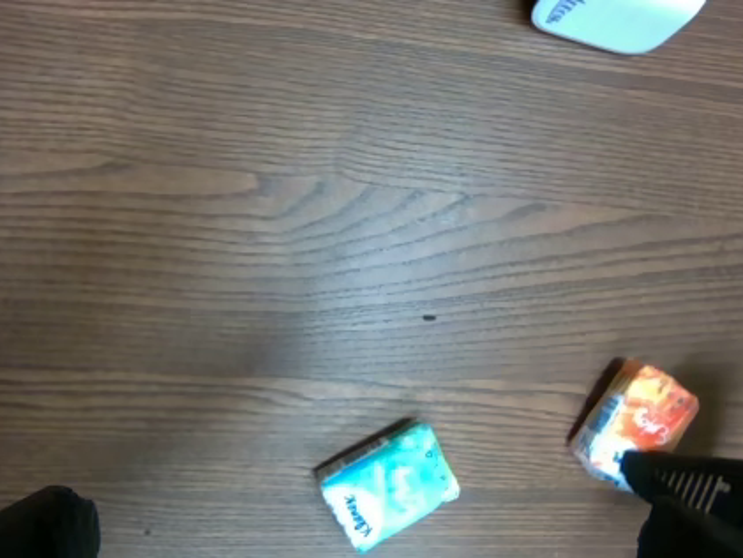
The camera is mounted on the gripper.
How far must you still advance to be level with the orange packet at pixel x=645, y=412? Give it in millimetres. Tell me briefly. Approximately 234 millimeters.
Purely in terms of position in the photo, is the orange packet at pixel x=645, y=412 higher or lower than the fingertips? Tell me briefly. In the photo, the orange packet at pixel x=645, y=412 appears higher than the fingertips.
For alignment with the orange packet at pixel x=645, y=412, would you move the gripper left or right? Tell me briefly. Right, judging by the image.
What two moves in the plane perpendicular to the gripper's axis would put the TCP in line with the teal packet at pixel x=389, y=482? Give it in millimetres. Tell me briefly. You'd move 15 millimeters to the right and 165 millimeters down.
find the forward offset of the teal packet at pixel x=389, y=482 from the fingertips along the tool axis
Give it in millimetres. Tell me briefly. Around 193 millimeters forward.
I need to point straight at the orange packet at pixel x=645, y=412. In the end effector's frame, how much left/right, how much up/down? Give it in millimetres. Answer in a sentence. Move the gripper 181 millimeters to the right and 143 millimeters down.
